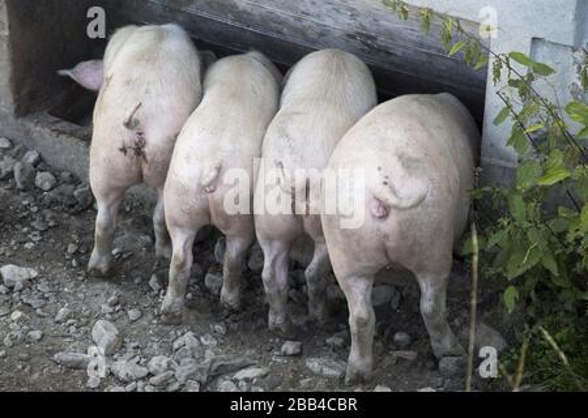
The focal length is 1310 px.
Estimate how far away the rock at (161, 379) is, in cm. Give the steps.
Opposite edges: (149, 384), (173, 373)
Real size ~ 9.7 cm
Apparent size = sqrt((173 - 149)**2 + (384 - 373)**2) = 26 px
Depth = focal length * real size / apparent size = 1310 * 9.7 / 26 = 488.7 cm
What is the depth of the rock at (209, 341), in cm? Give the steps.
Opposite edges: (199, 338), (217, 342)
Real size ~ 7.3 cm
Apparent size = sqrt((217 - 199)**2 + (342 - 338)**2) = 18 px
Depth = focal length * real size / apparent size = 1310 * 7.3 / 18 = 531.3 cm
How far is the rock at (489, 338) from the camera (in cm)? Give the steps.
Opposite edges: (475, 342), (506, 342)
Real size ~ 11.8 cm
Apparent size = 506 - 475 = 31 px
Depth = focal length * real size / apparent size = 1310 * 11.8 / 31 = 498.6 cm
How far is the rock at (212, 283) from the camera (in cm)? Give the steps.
Opposite edges: (214, 272), (214, 294)
Real size ~ 9.3 cm
Apparent size = 294 - 272 = 22 px
Depth = focal length * real size / apparent size = 1310 * 9.3 / 22 = 553.8 cm
